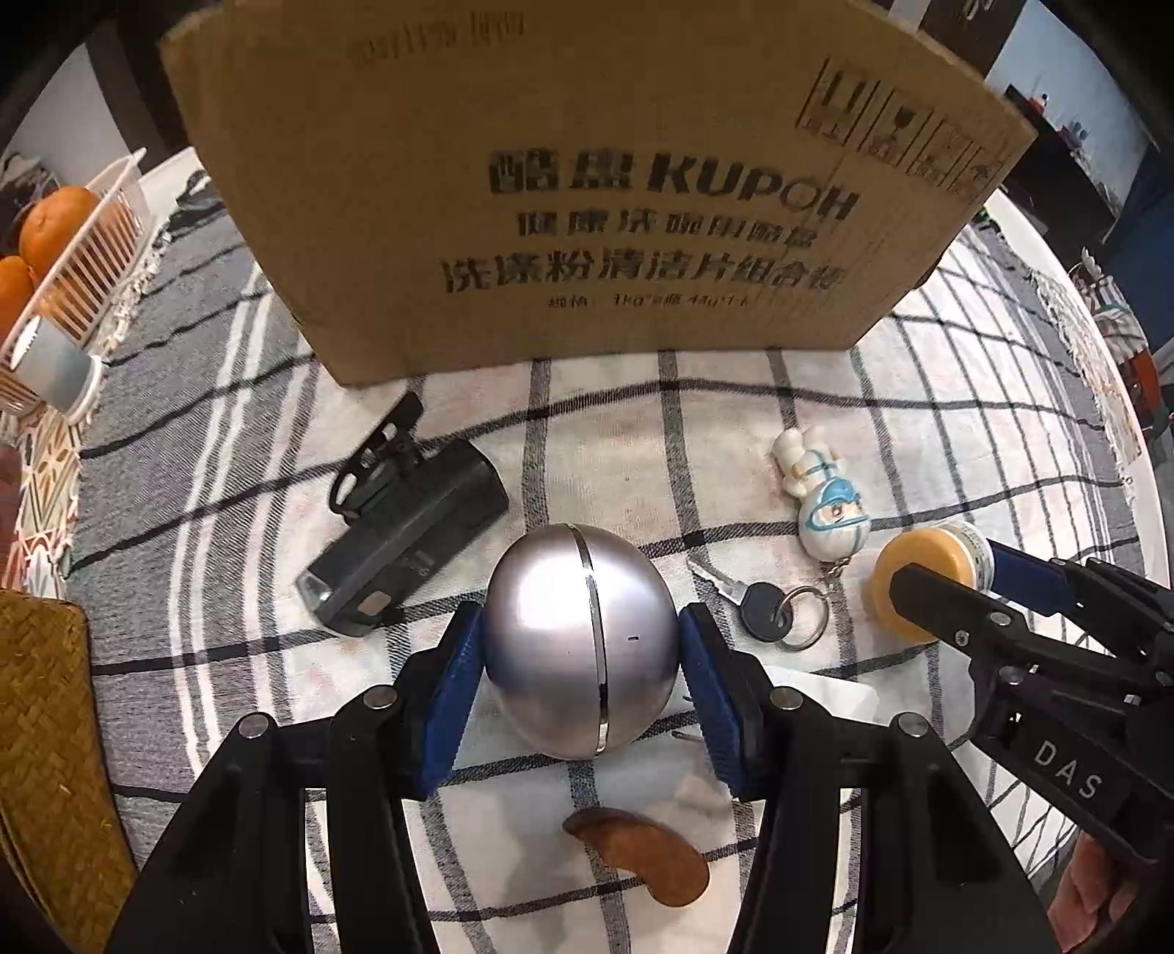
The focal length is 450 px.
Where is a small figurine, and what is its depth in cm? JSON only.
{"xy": [833, 521], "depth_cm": 13.6}
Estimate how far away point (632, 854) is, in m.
0.11
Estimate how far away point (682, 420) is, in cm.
16.8
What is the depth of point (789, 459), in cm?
15.5
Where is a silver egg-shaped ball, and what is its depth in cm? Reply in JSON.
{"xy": [580, 617], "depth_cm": 10.1}
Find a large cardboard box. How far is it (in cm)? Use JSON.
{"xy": [454, 183], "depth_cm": 8.2}
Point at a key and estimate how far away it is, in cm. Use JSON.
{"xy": [764, 614], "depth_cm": 14.4}
